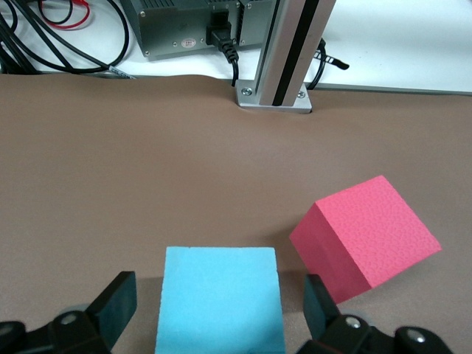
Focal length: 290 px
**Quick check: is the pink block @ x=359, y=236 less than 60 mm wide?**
No

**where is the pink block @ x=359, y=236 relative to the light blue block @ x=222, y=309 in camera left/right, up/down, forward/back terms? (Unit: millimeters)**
Right by 82 mm; up by 30 mm; forward by 33 mm

